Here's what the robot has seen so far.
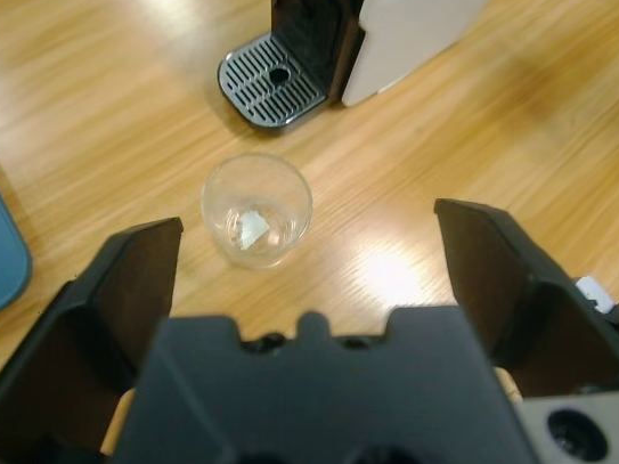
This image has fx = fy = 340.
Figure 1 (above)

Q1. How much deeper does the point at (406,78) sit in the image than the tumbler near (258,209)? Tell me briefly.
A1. About 6.1 cm.

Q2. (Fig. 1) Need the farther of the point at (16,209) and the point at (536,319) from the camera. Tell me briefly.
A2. Looks like the point at (16,209).

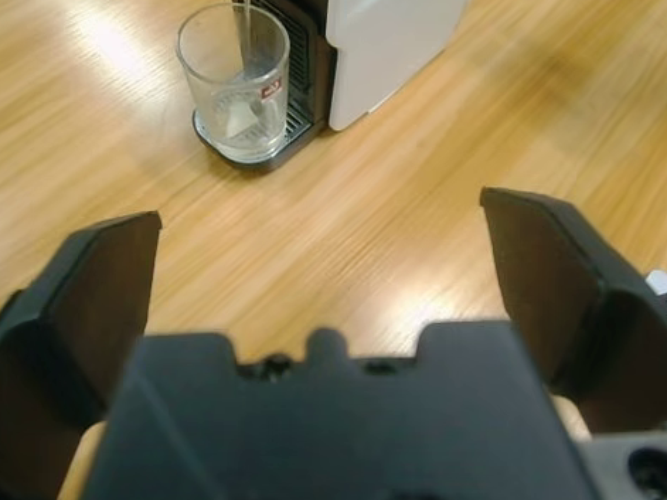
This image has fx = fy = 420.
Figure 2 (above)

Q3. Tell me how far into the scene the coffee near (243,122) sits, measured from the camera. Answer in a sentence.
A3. That's 28.8 cm.

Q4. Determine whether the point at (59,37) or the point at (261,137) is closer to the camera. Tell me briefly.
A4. Closer: the point at (261,137)

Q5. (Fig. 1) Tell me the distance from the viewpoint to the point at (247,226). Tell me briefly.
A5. Close to 29.5 cm.

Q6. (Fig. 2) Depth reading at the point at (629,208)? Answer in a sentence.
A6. It's 38.0 cm away.

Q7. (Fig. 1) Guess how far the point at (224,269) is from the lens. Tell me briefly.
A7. Maybe 28.6 cm.

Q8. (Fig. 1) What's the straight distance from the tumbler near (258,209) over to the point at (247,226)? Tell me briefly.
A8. 1.8 cm or so.

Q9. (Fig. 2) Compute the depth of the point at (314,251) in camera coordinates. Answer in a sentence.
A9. The camera is 33.3 cm from the point at (314,251).

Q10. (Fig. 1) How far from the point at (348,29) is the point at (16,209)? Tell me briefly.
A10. 29.3 cm

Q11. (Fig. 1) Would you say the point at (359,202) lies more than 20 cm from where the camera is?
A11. Yes

